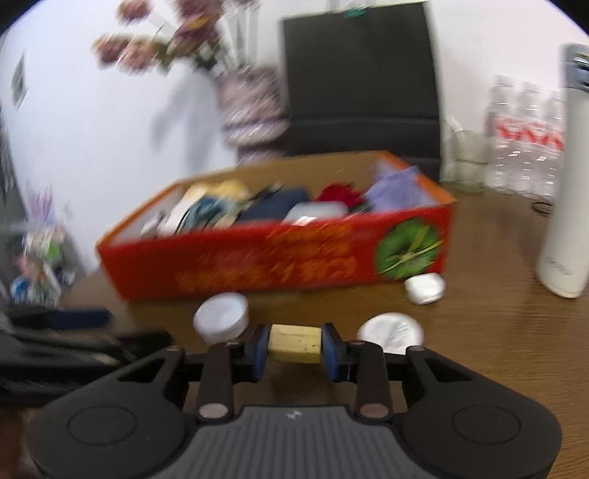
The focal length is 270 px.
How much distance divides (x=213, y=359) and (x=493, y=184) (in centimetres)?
53.8

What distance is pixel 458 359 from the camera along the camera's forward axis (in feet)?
0.498

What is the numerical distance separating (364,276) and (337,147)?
27.9 centimetres

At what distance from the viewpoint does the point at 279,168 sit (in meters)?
0.389

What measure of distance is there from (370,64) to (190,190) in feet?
1.097

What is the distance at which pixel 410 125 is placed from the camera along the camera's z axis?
0.345 m

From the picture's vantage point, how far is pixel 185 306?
9.41 inches

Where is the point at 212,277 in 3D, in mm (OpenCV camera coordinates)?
(-70, 10, 225)

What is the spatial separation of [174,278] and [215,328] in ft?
0.232

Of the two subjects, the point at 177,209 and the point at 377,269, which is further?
the point at 177,209

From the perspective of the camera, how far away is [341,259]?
209 mm

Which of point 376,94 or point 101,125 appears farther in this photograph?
point 101,125

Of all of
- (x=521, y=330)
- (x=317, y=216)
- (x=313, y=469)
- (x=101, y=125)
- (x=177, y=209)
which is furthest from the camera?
(x=101, y=125)

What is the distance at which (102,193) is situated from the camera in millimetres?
886

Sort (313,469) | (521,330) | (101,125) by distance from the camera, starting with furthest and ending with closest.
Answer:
(101,125) > (521,330) > (313,469)

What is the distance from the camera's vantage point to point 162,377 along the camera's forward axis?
67 millimetres

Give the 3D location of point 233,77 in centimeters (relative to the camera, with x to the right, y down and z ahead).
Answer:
(-10.6, -32.1, 37.9)

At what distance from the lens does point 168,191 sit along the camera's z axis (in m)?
0.365

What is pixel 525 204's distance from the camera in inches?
13.33

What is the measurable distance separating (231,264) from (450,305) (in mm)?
180

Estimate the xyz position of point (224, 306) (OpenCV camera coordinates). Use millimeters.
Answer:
(-55, 32, 207)

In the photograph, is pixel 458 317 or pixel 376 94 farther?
pixel 376 94

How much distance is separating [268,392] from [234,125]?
1.430ft
